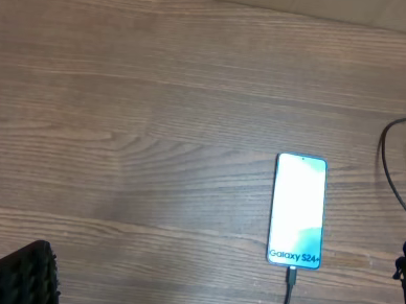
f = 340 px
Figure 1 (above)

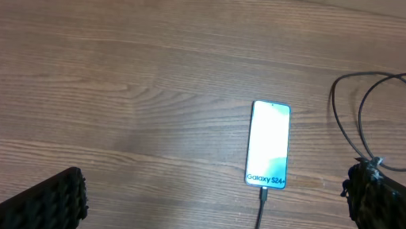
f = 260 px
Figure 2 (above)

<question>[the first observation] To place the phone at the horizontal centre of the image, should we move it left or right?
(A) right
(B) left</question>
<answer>(B)</answer>
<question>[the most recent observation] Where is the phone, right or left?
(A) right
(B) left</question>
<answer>(A)</answer>
